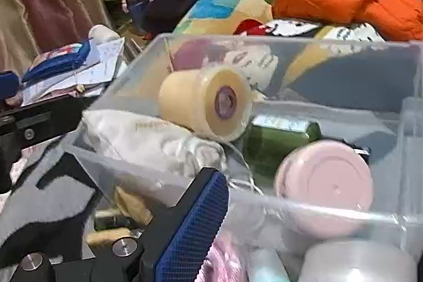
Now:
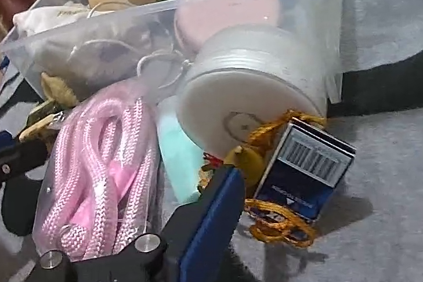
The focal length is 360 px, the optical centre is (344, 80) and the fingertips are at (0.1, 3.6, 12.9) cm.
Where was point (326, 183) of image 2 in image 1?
out of view
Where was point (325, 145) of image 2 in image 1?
out of view
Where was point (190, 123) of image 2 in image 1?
out of view
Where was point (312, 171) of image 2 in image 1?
out of view
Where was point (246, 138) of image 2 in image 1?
out of view
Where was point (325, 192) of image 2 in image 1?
out of view
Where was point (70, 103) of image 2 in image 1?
[146, 221]
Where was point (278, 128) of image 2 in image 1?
out of view
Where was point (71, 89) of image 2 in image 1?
[149, 210]
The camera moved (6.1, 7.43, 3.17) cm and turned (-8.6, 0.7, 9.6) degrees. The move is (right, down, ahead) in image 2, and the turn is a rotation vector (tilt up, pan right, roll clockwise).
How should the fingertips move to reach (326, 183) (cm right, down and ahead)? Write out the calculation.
In image 1: out of view, so can't triangulate
Estimated depth: about 13.3 cm
Right of the camera = (x - centre x) * depth / focal length = (326 - 344) * 13.3 / 360 = -0.7 cm
Down from the camera = (y - centre y) * depth / focal length = (183 - 80) * 13.3 / 360 = 3.8 cm
Offset = (right, down, depth) - fingertips = (-0.7, 3.8, 13.3) - (0.1, 3.6, 12.9) = (-0.8, 0.2, 0.4) cm
Is that point where the fingertips would close? yes
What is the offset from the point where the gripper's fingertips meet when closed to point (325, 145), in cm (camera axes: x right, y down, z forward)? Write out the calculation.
In image 1: out of view, so can't triangulate
Estimated depth: about 13.0 cm
Right of the camera = (x - centre x) * depth / focal length = (325 - 344) * 13.0 / 360 = -0.7 cm
Down from the camera = (y - centre y) * depth / focal length = (145 - 80) * 13.0 / 360 = 2.3 cm
Offset = (right, down, depth) - fingertips = (-0.7, 2.3, 13.0) - (0.1, 3.6, 12.9) = (-0.8, -1.3, 0.1) cm
Is that point where the fingertips would close? maybe
